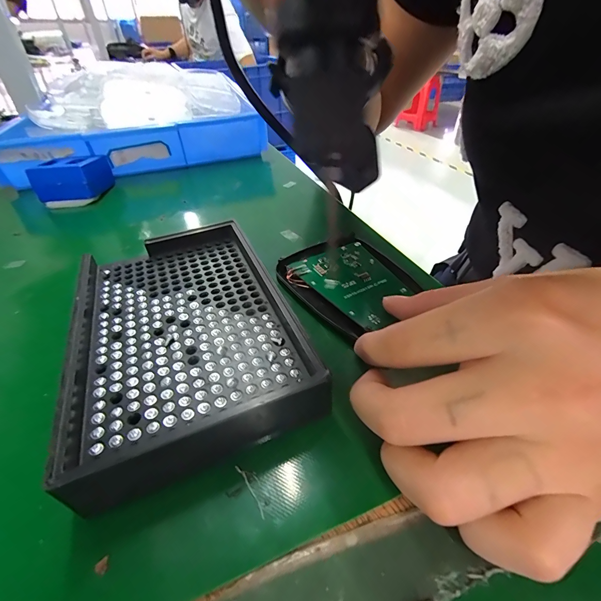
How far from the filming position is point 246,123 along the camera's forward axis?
0.361m

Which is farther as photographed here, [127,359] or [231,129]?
[231,129]

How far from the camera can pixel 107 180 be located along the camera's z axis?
0.323m

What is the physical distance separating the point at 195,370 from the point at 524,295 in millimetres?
117

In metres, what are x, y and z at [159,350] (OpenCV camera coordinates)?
(-0.061, 0.021, 0.141)

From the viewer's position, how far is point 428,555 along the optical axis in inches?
3.66

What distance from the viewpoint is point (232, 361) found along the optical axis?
0.441 feet

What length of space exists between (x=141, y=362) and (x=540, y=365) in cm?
13.9

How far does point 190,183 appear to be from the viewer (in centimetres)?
38.2

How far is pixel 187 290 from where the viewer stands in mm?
172

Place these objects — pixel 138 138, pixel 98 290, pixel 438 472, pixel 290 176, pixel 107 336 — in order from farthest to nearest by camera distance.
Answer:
pixel 290 176 → pixel 138 138 → pixel 98 290 → pixel 107 336 → pixel 438 472

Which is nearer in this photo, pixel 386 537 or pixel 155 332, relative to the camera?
pixel 386 537

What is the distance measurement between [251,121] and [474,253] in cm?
26.8

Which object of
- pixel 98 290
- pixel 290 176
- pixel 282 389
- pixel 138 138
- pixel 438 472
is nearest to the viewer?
pixel 438 472

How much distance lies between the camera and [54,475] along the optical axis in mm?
92

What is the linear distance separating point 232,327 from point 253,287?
30 mm

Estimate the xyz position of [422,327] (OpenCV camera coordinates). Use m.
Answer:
(0.040, 0.009, 0.107)

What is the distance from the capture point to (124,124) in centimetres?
40.1

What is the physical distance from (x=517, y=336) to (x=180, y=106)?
0.506 m

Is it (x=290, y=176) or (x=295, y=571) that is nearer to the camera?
(x=295, y=571)

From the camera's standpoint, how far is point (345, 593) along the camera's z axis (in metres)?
0.088

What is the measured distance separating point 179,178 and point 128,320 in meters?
0.270

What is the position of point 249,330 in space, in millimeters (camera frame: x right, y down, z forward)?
(-23, 14, 147)
